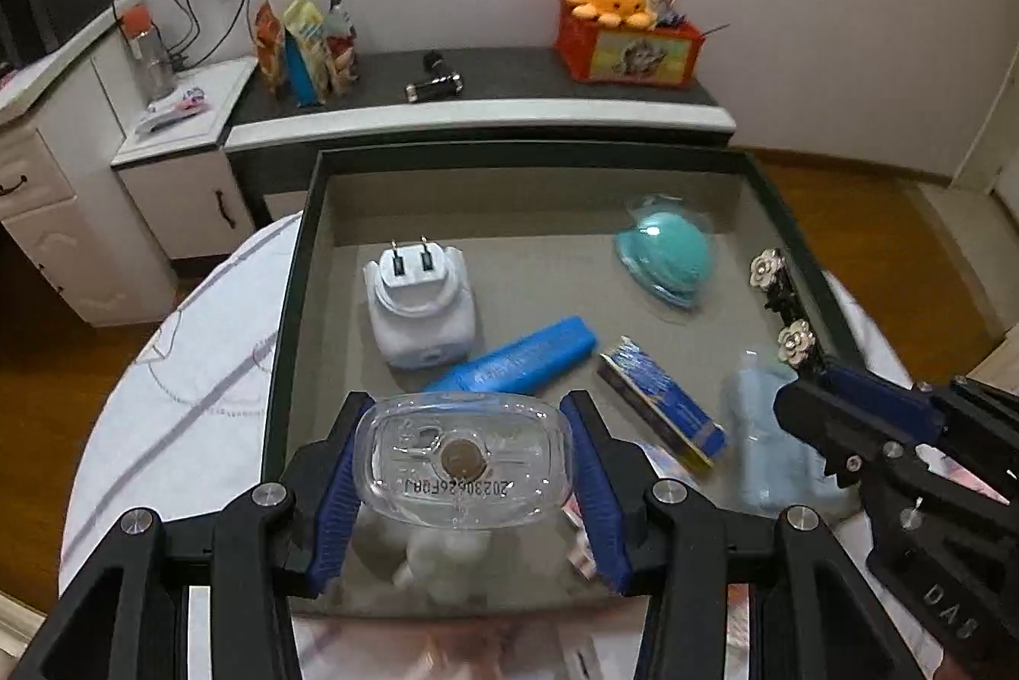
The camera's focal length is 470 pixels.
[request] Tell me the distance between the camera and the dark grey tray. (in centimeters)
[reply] Estimated at 20.9 cm.
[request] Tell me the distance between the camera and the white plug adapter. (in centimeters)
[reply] Estimated at 20.7 cm.
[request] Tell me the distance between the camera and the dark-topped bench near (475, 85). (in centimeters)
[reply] Estimated at 98.7 cm.
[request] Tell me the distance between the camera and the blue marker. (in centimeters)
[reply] Estimated at 21.5 cm.
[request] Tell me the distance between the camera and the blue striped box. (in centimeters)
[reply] Estimated at 20.3 cm.
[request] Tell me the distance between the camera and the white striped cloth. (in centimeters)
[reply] Estimated at 22.0 cm.
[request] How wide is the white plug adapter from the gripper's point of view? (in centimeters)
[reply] 4.9 cm wide.
